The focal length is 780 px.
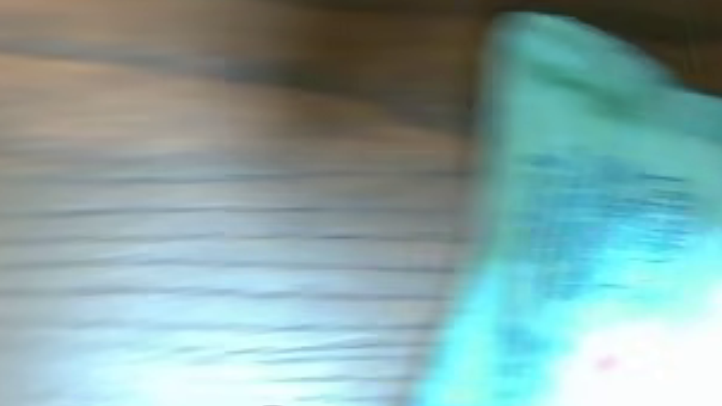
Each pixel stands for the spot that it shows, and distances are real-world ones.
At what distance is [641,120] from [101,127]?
92 millimetres

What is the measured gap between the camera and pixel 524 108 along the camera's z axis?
0.455ft

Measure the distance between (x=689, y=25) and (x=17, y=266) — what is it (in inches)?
5.05

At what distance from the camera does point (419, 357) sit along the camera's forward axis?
0.15 metres

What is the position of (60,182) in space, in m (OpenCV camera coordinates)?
(-0.057, -0.004, 0.141)

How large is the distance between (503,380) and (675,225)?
38 mm

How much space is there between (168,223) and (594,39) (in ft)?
0.27

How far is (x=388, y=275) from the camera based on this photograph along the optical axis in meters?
0.15

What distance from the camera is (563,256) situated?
13.7 centimetres

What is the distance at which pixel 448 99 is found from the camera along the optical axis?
0.14 m

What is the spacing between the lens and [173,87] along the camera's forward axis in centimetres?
13.8

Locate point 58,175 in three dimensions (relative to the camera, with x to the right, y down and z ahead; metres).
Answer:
(-0.058, -0.005, 0.141)

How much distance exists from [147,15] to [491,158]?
0.07 meters

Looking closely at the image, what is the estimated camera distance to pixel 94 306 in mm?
147

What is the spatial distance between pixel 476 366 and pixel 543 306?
0.054 ft

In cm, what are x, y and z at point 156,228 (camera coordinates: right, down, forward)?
(-3.9, 0.5, 14.4)

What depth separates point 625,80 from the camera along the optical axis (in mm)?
138

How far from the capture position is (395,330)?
0.493 feet
